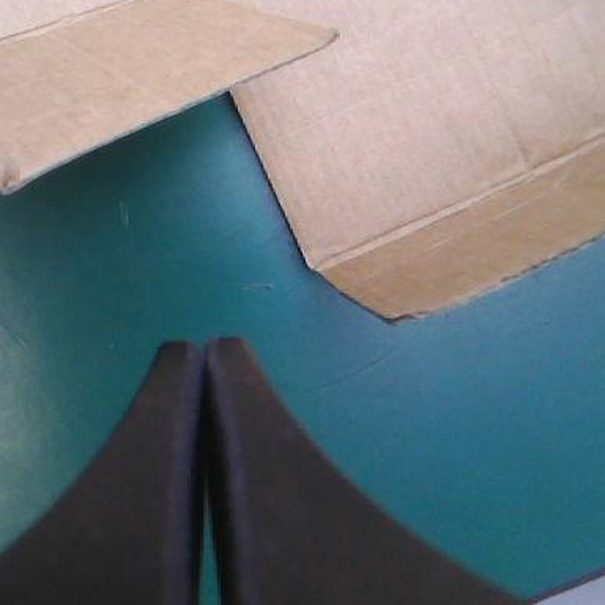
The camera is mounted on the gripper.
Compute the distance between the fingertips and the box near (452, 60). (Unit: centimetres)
About 16.9 centimetres from the box near (452, 60).

